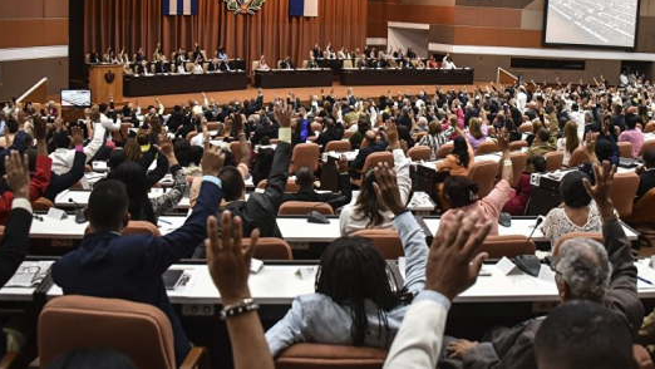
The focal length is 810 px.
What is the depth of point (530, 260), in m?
4.73
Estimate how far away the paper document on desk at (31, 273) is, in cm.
428.1
